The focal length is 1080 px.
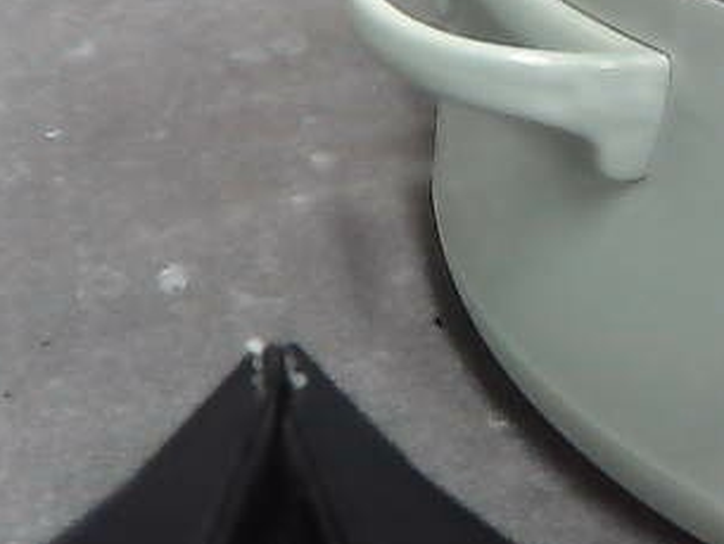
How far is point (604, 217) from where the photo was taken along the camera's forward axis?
8.06 inches

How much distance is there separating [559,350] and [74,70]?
25.7 cm

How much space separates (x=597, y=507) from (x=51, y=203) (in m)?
0.195

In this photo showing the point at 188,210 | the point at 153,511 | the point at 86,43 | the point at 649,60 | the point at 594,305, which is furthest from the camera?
the point at 86,43

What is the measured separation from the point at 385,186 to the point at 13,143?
136 millimetres

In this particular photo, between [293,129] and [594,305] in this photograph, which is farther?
[293,129]

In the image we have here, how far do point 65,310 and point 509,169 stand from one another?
0.147m

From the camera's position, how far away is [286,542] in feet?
0.388

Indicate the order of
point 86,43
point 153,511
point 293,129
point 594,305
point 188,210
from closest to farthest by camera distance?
1. point 153,511
2. point 594,305
3. point 188,210
4. point 293,129
5. point 86,43

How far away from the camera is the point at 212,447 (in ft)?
0.339

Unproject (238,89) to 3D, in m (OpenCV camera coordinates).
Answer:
(-0.047, -0.070, 0.404)

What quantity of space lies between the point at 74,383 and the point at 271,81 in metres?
0.165

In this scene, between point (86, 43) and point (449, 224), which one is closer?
point (449, 224)

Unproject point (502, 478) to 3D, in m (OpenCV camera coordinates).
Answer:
(0.033, 0.048, 0.266)

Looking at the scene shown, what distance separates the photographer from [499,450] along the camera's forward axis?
0.895 ft

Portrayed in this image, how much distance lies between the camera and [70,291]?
31.6 cm

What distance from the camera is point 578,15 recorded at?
189 mm

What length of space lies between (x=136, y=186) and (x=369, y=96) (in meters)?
0.097

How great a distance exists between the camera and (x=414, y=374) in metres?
0.292

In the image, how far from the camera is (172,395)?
11.21 inches

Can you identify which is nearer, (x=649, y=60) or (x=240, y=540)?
(x=240, y=540)

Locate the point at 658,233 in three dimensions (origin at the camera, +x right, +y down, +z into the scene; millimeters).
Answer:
(52, -7, 197)

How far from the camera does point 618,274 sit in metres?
0.210
